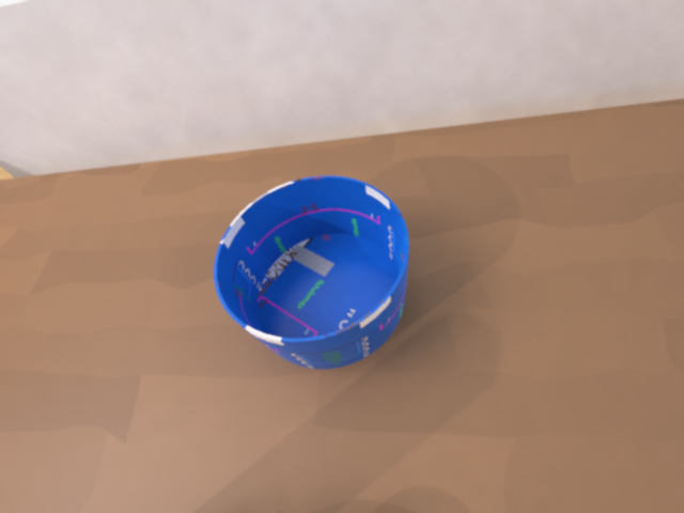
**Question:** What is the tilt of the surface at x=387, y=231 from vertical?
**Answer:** 4 degrees

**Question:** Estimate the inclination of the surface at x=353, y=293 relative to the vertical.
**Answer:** 90 degrees

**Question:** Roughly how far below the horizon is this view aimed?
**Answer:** 55 degrees

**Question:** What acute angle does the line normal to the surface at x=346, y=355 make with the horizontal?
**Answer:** 5 degrees

